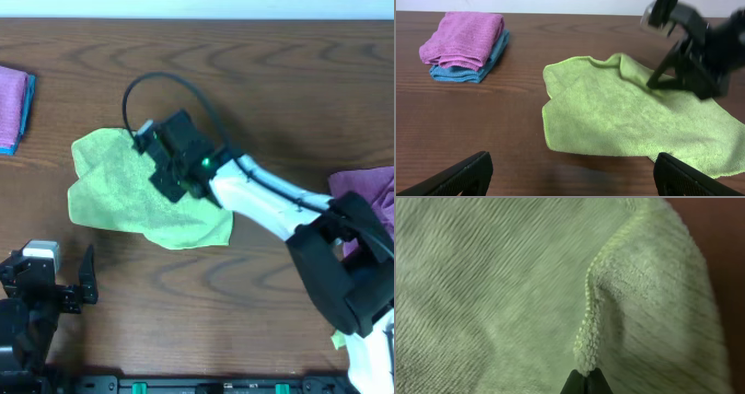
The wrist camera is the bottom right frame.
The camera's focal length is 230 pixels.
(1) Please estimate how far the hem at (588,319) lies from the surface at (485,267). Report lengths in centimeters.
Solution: 6.6 cm
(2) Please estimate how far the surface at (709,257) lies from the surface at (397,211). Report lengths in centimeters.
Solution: 18.0 cm
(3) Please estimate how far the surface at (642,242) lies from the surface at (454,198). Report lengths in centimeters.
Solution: 11.0 cm
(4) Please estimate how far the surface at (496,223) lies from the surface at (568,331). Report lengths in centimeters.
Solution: 7.5 cm
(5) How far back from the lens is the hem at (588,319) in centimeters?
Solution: 12.5 cm
